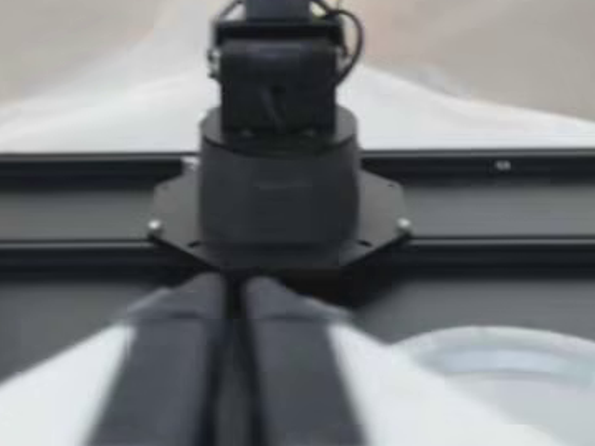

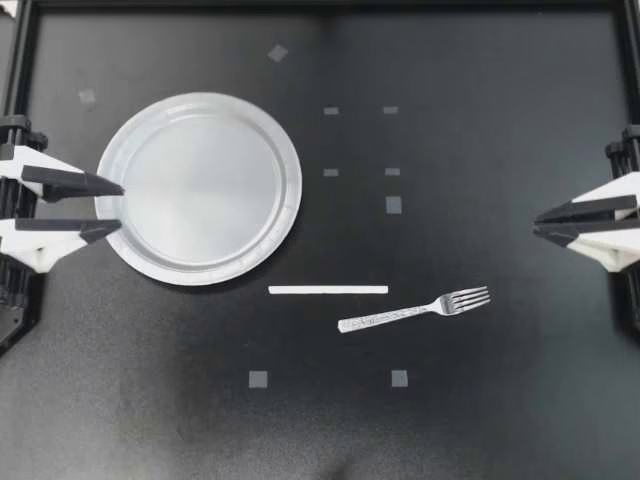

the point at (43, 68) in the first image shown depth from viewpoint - 1.148 meters.
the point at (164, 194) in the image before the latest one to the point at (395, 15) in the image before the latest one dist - 0.435 meters.
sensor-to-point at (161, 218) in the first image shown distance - 0.850 meters.
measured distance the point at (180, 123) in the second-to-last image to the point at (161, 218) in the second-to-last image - 0.307 meters.
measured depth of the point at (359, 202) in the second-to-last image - 0.843 meters.
